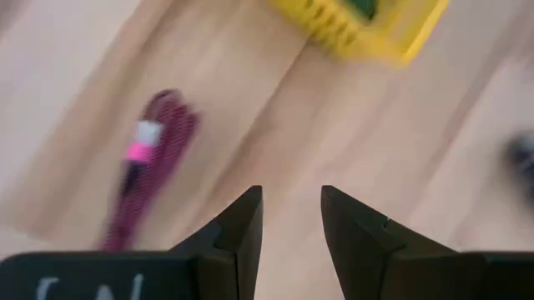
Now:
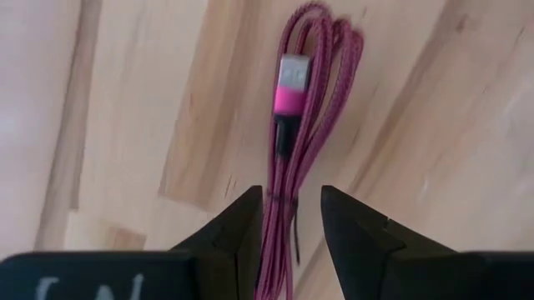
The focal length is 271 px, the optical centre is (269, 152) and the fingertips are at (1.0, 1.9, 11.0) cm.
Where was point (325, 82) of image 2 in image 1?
[169, 144]
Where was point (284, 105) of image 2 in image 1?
[136, 155]
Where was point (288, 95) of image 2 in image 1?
[141, 148]
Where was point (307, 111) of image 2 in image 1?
[150, 161]
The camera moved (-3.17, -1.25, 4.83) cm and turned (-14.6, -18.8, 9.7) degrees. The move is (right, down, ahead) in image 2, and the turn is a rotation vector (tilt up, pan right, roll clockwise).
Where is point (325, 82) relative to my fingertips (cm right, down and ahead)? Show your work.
Match in image 1: (169, 144)
Lens distortion: small
With the camera's turn undone = (169, 144) rotated by (14.6, 18.8, -9.7) degrees = (255, 85)
Parallax in x = 255 - 325 = -70 px
Pixels from centre = 255 - 269 = -14 px
Depth = (focal length × move right - pixels from centre × move ahead) / parallax = (271 × (-3.17) - (-14) × 4.83) / (-70) = (-859.07 - (-67.62)) / (-70) = -791.45 / (-70) = 11.3 cm
Right of the camera = (x - centre x) × depth / focal length = (325 - 269) × 11.3 / 271 = 2.3 cm
Down from the camera = (y - centre y) × depth / focal length = (82 - 152) × 11.3 / 271 = -2.9 cm
From the fingertips = (right, down, depth) - fingertips = (2.3, -2.9, 11.3) - (1.0, 1.9, 11.0) = (1.3, -4.8, 0.3) cm
If I closed now, would that point be between the fingertips? no
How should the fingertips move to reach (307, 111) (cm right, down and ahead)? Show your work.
Match in image 1: (150, 161)
Lens distortion: small
With the camera's turn undone = (150, 161) rotated by (14.6, 18.8, -9.7) degrees = (242, 104)
Parallax in x = 242 - 307 = -65 px
Pixels from centre = 242 - 269 = -27 px
Depth = (focal length × move right - pixels from centre × move ahead) / parallax = (271 × (-3.17) - (-27) × 4.83) / (-65) = (-859.07 - (-130.41)) / (-65) = -728.66 / (-65) = 11.2 cm
Right of the camera = (x - centre x) × depth / focal length = (307 - 269) × 11.2 / 271 = 1.6 cm
Down from the camera = (y - centre y) × depth / focal length = (111 - 152) × 11.2 / 271 = -1.7 cm
From the fingertips = (right, down, depth) - fingertips = (1.6, -1.7, 11.2) - (1.0, 1.9, 11.0) = (0.6, -3.6, 0.2) cm
If I closed now, would that point be between the fingertips? no
